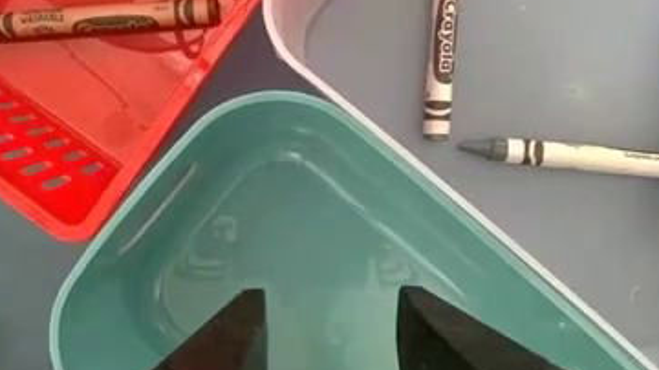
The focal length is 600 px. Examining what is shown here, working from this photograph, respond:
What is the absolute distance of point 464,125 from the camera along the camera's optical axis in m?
0.21

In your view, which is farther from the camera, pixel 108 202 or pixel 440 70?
pixel 440 70

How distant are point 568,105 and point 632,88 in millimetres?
22

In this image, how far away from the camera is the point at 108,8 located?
0.629 feet

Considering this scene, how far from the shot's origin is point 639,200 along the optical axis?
0.696ft

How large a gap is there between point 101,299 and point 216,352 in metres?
0.11

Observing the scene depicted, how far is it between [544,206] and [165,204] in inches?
5.03

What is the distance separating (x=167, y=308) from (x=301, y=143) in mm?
75

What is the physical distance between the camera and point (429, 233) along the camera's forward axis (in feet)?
0.65

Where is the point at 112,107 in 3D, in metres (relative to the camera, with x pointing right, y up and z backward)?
(-0.075, 0.027, -0.200)

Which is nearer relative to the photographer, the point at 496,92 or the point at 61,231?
the point at 61,231

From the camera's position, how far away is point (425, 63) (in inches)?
8.17

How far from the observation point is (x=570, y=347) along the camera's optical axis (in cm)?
17.6

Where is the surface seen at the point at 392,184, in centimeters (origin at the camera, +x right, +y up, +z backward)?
(1.8, 0.0, -17.8)

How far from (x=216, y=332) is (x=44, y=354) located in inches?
6.10

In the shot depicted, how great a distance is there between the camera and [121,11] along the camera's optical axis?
0.630ft

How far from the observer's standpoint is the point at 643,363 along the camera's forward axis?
154mm

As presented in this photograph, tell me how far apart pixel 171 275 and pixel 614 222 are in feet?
0.51

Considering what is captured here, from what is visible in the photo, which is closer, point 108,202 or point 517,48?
point 108,202

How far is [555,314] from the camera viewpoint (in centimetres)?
16.1

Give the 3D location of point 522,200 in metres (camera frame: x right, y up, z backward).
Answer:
(0.066, -0.006, -0.211)
